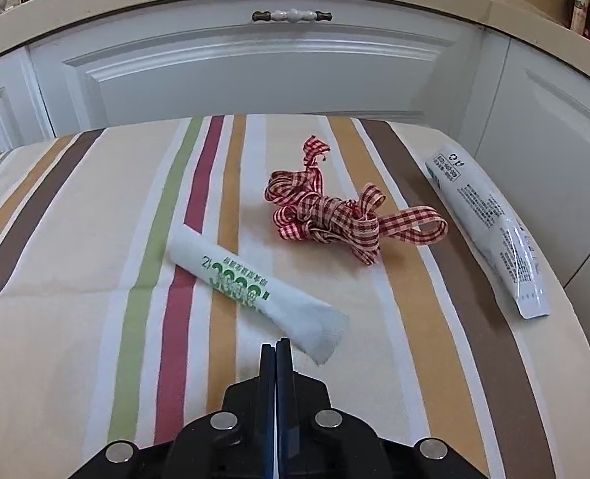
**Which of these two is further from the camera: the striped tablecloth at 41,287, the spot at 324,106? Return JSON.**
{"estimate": "spot at 324,106"}

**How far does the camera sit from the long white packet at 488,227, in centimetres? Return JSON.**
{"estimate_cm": 17.2}

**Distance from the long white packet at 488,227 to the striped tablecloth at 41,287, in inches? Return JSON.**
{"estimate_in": 10.2}

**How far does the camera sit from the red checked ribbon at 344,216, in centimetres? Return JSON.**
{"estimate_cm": 16.1}

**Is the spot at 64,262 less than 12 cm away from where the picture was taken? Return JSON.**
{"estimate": false}

